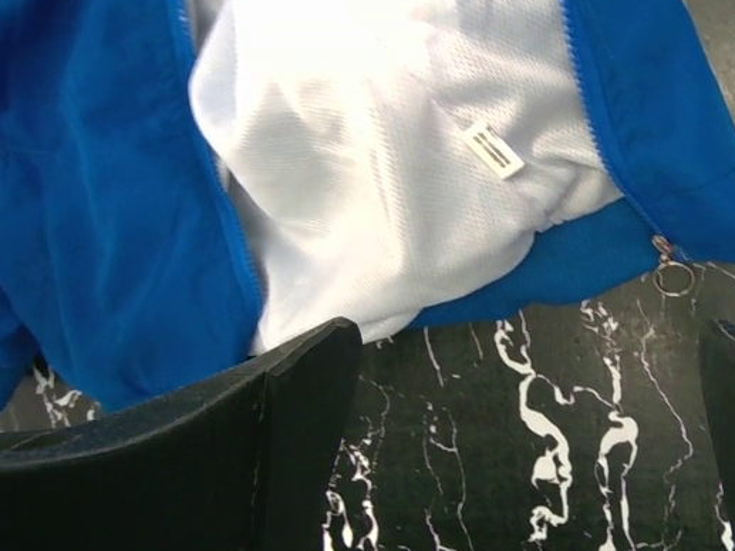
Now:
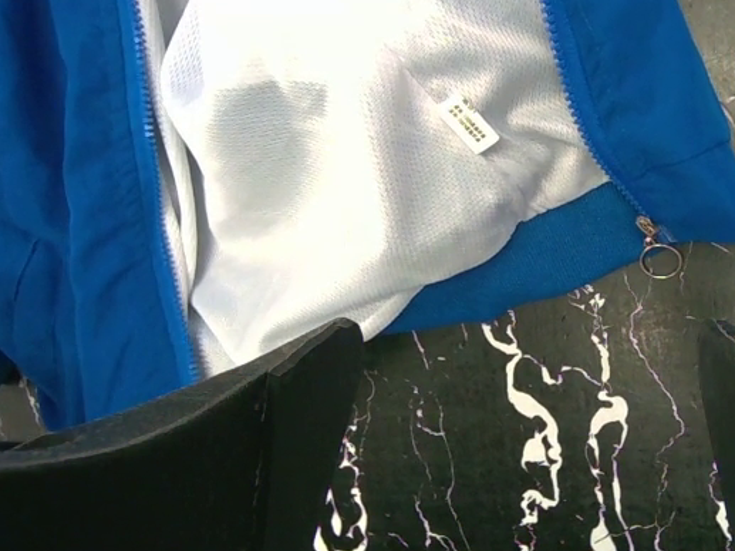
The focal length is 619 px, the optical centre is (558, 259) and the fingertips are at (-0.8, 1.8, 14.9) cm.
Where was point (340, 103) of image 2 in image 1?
[366, 130]
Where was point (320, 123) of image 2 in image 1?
[343, 148]
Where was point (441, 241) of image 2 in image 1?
[463, 264]
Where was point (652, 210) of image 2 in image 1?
[668, 231]
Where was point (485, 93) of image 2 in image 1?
[510, 120]
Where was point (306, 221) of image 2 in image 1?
[329, 237]
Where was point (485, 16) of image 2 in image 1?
[508, 48]
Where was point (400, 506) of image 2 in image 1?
[411, 519]
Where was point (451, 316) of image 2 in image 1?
[467, 333]
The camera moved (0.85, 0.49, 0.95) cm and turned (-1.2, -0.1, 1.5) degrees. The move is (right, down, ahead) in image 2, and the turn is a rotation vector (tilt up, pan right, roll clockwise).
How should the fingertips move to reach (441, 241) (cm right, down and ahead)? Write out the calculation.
In image 1: (463, 264)
Lens distortion: small
Corrected for the turn = (463, 264) rotated by (1.2, 0.1, -1.5) degrees = (464, 254)
Shift in x = 464 - 441 = 23 px
Pixels from centre = 464 - 558 = -94 px
Depth = (focal length × move right - pixels from centre × move ahead) / shift = (619 × 0.85 - (-94) × 0.95) / 23 = (526.15 - (-89.3)) / 23 = 615.45 / 23 = 26.8 cm
Right of the camera = (x - centre x) × depth / focal length = (441 - 558) × 26.8 / 619 = -5.1 cm
Down from the camera = (y - centre y) × depth / focal length = (241 - 259) × 26.8 / 619 = -0.8 cm
From the fingertips = (right, down, depth) - fingertips = (-5.1, -0.8, 26.8) - (-0.8, 1.8, 14.9) = (-4.3, -2.6, 11.9) cm
Between the fingers? no
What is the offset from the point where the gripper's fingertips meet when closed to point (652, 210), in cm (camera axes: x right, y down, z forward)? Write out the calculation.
In image 1: (668, 231)
Lens distortion: small
Corrected for the turn = (668, 231) rotated by (1.2, 0.1, -1.5) degrees = (668, 215)
Shift in x = 668 - 652 = 16 px
Pixels from centre = 668 - 558 = 110 px
Depth = (focal length × move right - pixels from centre × move ahead) / shift = (619 × 0.85 - 110 × 0.95) / 16 = (526.15 - 104.5) / 16 = 421.65 / 16 = 26.4 cm
Right of the camera = (x - centre x) × depth / focal length = (652 - 558) × 26.4 / 619 = 4.0 cm
Down from the camera = (y - centre y) × depth / focal length = (210 - 259) × 26.4 / 619 = -2.1 cm
From the fingertips = (right, down, depth) - fingertips = (4.0, -2.1, 26.4) - (-0.8, 1.8, 14.9) = (4.8, -3.9, 11.5) cm
Between the fingers? no
